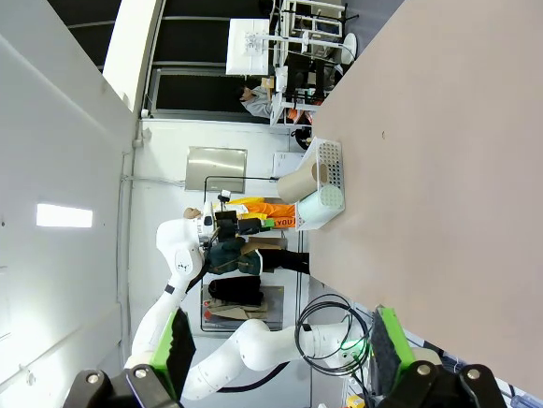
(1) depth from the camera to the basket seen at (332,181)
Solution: 0.87m
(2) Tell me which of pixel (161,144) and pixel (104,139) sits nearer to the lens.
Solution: pixel (104,139)
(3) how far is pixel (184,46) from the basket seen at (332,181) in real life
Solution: 4.43m
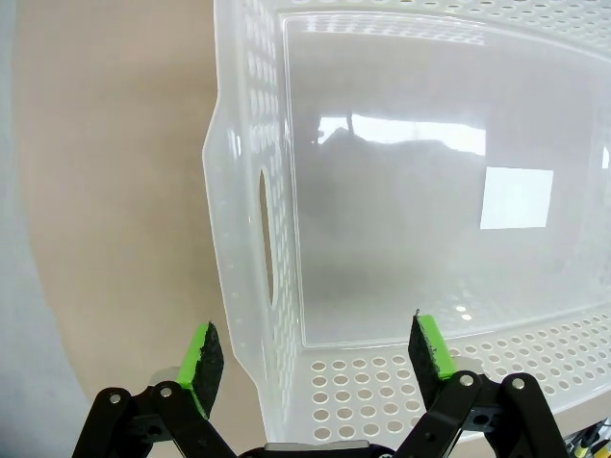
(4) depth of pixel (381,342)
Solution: 0.20m
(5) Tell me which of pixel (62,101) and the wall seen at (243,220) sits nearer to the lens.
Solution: the wall seen at (243,220)
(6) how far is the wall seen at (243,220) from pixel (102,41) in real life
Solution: 0.14m
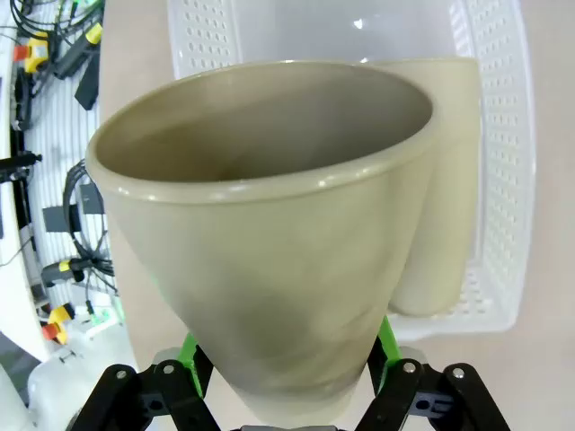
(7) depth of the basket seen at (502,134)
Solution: 0.18m
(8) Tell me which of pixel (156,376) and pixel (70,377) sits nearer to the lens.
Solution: pixel (156,376)
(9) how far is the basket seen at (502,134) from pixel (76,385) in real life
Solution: 0.68m
